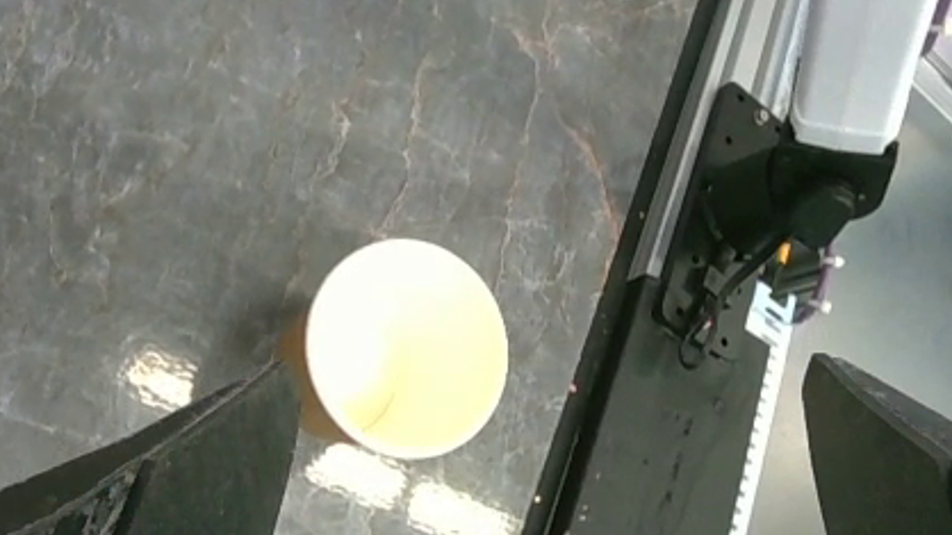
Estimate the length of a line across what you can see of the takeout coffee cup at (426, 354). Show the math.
True size ≈ 9.1 cm
Endpoints: (299, 318), (505, 377)
Apparent size = √((505 − 299)² + (377 − 318)²) = 214 px
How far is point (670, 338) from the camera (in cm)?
55.9
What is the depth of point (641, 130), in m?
0.593
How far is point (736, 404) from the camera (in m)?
0.579
